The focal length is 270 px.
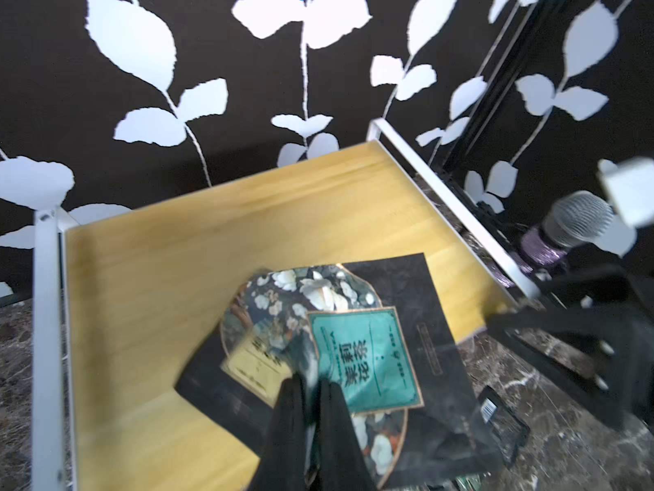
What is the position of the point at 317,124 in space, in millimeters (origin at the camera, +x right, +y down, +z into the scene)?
(-18, -219, 526)

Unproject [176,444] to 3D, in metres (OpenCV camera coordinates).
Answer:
(-0.080, 0.099, 0.148)

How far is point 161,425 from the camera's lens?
0.151 meters

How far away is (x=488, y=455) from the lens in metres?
0.100

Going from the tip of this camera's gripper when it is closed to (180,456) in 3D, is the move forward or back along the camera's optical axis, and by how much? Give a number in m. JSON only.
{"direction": "forward", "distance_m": 0.049}

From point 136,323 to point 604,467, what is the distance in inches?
27.98

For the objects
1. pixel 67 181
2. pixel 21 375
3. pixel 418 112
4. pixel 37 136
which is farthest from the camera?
pixel 418 112

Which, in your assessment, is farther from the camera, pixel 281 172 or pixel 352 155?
pixel 352 155

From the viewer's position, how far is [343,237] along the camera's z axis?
0.753 ft

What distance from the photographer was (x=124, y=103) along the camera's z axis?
0.356 metres

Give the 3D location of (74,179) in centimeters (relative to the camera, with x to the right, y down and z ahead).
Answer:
(-37.6, -9.2, 40.2)

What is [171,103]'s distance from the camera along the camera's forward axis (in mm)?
383

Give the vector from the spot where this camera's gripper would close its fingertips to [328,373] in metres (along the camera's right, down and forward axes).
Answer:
(0.001, -0.006, 0.002)

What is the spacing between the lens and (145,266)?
19.8cm

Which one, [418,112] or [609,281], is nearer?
[609,281]

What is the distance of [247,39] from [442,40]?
14.22 inches

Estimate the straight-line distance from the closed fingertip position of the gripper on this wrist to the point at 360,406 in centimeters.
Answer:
1.4

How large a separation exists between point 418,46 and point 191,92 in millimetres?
395

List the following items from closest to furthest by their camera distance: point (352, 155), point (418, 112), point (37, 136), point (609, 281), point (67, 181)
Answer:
point (609, 281) < point (352, 155) < point (37, 136) < point (67, 181) < point (418, 112)

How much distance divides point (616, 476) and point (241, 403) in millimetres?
658

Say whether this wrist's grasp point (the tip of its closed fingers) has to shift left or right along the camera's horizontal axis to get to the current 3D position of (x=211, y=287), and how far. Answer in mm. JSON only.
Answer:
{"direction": "left", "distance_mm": 81}

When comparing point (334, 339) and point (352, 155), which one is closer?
point (334, 339)

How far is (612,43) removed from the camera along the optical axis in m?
0.467

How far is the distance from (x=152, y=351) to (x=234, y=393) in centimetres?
5.9

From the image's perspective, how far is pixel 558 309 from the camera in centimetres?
17.5

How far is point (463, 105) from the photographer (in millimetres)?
668

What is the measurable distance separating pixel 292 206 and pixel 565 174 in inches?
25.75
